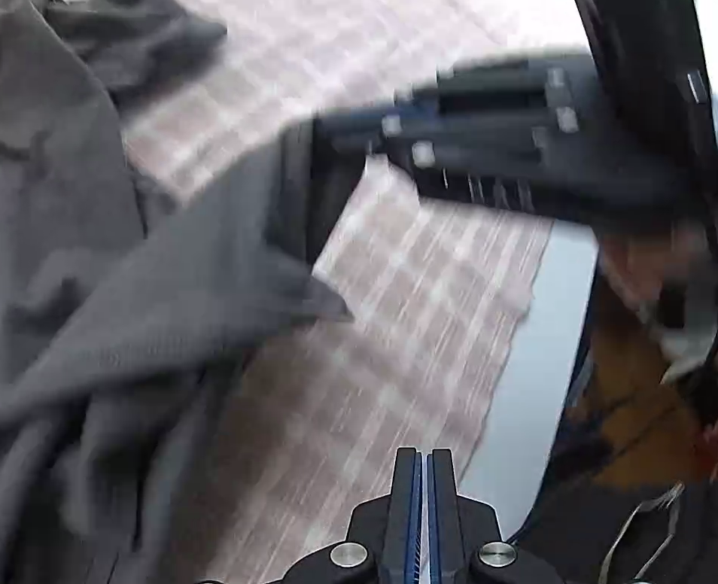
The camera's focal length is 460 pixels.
> Roughly how far is the surface at 193,524 from the surface at 487,354 in the actual scene? (Unit: cm) Use a full sentence.
Taking depth into account, the surface at 193,524 and the surface at 487,354 are 20.2 cm apart.
> Which has the lower depth value, the surface at 495,330 or the surface at 225,533? Use a full sentence.
Out of the surface at 495,330 and the surface at 225,533, closest to the camera is the surface at 225,533.
> Measure how much further back the surface at 548,447 is relative to the surface at 519,561. (Unit: cm) Use a full sentence.
Compared with the surface at 519,561, the surface at 548,447 is farther from the lens by 21.8 cm.
> What is the true 3D distance from the surface at 495,330 to the surface at 199,567? (Unit: cm) Use a full sentence.
The surface at 495,330 and the surface at 199,567 are 22.9 cm apart.
> At what distance from the camera does the surface at 193,524 appear? (Unit: cm) Tell me briefly.
The depth of the surface at 193,524 is 17.6 cm.
> How do the surface at 199,567 and the surface at 487,354 compare, which is closer to the camera? Use a full sentence.
Comparing the surface at 199,567 with the surface at 487,354, the nearer to the camera is the surface at 199,567.
> Quick check: how far is the surface at 548,447 from the surface at 225,533? (Unit: cm) Use a full sentence.
From the surface at 548,447 to the surface at 225,533 it is 21.8 cm.
